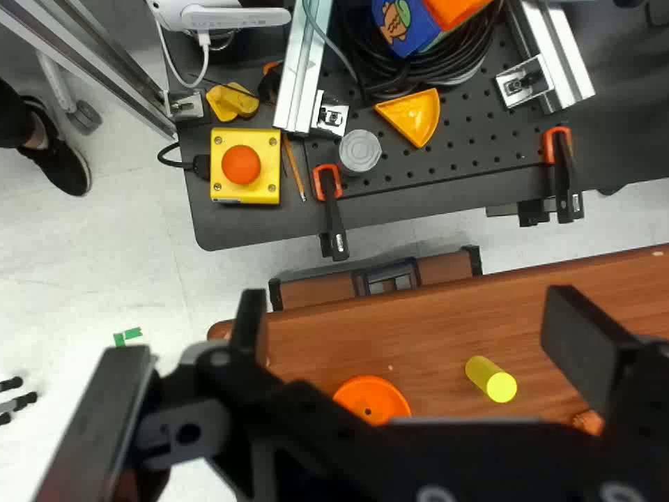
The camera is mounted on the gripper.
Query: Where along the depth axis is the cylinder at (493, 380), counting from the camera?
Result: 51.8cm
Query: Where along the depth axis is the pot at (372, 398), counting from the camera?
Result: 56.1cm
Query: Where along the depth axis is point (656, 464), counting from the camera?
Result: 7.8cm
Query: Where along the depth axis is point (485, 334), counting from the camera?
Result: 56.8cm
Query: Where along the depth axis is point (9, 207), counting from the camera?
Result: 129.7cm
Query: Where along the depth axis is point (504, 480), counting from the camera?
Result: 8.3cm
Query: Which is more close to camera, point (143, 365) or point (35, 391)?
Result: Point (143, 365)
